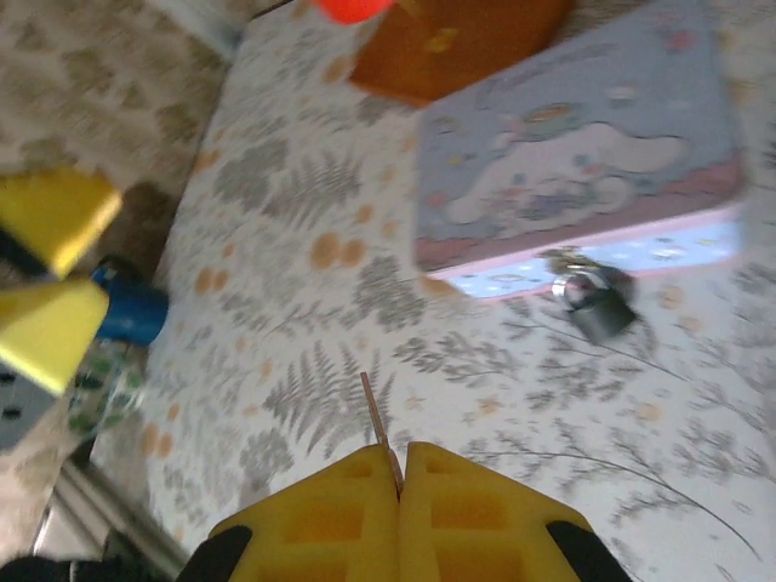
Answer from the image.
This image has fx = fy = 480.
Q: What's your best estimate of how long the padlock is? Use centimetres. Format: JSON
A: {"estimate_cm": 4.5}
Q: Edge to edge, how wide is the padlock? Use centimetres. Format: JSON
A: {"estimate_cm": 3.0}
